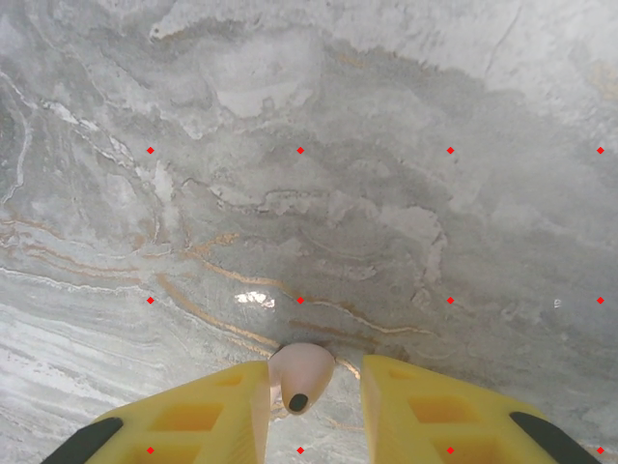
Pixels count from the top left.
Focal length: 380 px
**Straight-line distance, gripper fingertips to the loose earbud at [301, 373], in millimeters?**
8 millimeters

